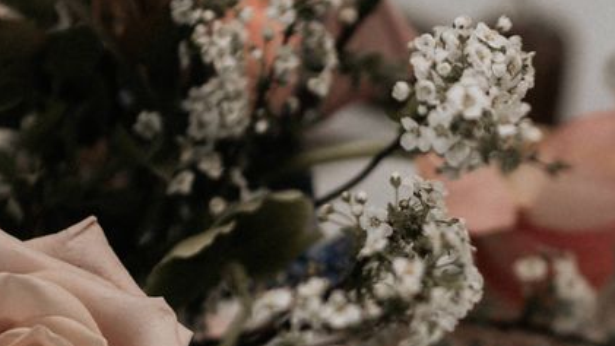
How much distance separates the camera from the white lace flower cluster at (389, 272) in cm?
49.4 centimeters

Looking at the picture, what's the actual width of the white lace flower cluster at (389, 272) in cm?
3.8 centimeters

